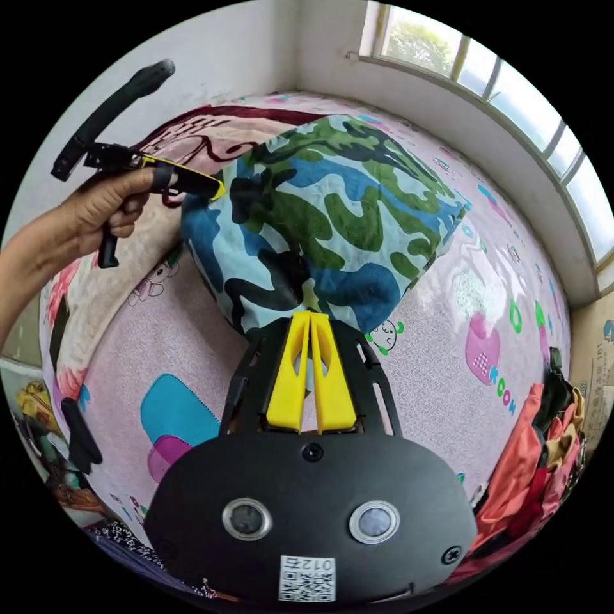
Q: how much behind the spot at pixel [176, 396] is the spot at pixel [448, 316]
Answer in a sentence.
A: I'd say 0.054 meters.
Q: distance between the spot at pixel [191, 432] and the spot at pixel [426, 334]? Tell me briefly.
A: roughly 0.369 meters
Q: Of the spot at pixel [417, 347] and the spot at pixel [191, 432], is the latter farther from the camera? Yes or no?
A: No.
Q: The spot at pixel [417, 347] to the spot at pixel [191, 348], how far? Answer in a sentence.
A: It's about 0.324 meters.
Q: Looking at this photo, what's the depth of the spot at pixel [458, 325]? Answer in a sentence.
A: The camera is 0.245 meters from the spot at pixel [458, 325].
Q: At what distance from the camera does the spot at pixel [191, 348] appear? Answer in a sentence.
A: It's roughly 0.217 meters from the lens.
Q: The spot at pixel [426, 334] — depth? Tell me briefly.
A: Close to 0.241 meters.
